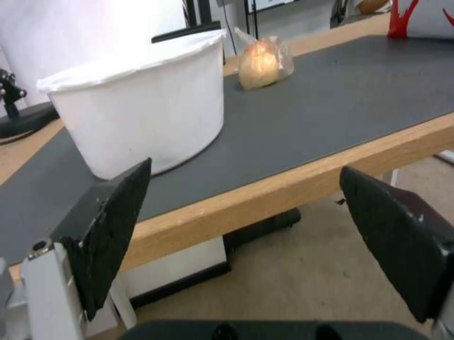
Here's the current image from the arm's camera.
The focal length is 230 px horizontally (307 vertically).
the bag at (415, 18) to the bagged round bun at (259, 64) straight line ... 14 inches
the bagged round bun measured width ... 3 inches
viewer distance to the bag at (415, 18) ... 19 inches
